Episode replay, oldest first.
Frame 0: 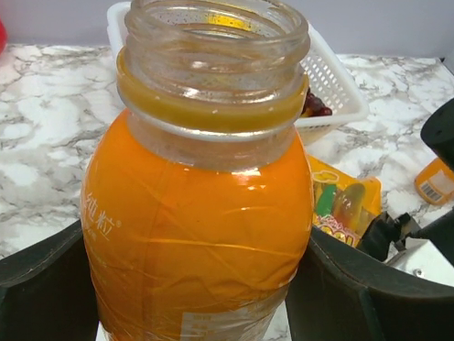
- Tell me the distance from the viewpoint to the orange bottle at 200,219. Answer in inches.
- 2.9 inches
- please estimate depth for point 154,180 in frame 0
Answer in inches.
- 2.9 inches
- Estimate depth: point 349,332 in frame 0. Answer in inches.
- 2.8 inches
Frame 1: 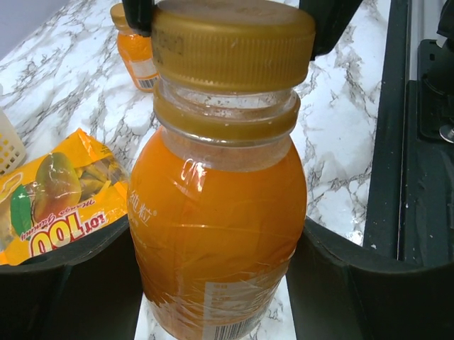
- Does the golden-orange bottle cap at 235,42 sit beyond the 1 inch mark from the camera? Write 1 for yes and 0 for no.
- 1
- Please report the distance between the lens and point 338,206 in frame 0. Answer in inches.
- 17.6 inches
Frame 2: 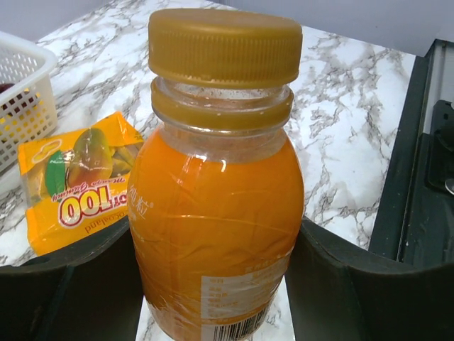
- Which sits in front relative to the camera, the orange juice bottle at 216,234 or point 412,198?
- The orange juice bottle at 216,234
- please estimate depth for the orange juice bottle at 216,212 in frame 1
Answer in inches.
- 2.9 inches
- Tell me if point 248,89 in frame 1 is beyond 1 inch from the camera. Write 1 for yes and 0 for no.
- 1
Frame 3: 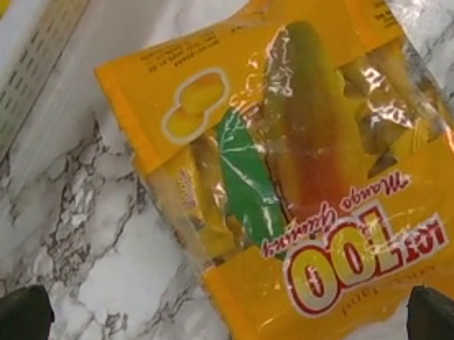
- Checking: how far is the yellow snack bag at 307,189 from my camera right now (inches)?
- 10.2 inches
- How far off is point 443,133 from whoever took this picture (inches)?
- 10.8 inches
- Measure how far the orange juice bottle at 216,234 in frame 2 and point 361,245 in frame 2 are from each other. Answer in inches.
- 11.7 inches
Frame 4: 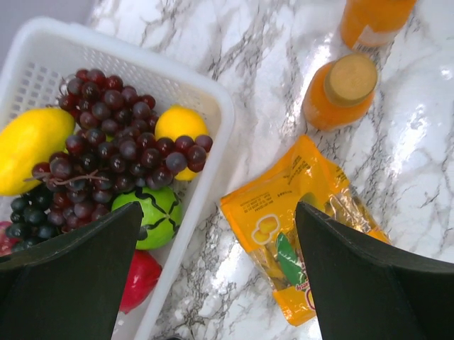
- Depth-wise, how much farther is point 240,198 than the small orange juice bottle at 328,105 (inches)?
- 2.0 inches
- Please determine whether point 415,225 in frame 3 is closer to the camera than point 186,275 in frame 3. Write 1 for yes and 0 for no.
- 1
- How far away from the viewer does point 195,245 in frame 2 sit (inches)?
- 3.0 inches
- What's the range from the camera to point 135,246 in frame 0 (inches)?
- 3.0 inches
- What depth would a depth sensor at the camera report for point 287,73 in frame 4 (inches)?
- 13.7 inches
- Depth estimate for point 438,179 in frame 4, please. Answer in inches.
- 12.6 inches
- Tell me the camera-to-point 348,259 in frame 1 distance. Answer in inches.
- 2.9 inches
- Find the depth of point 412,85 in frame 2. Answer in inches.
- 19.9 inches
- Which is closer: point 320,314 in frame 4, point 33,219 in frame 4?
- Point 320,314 in frame 4
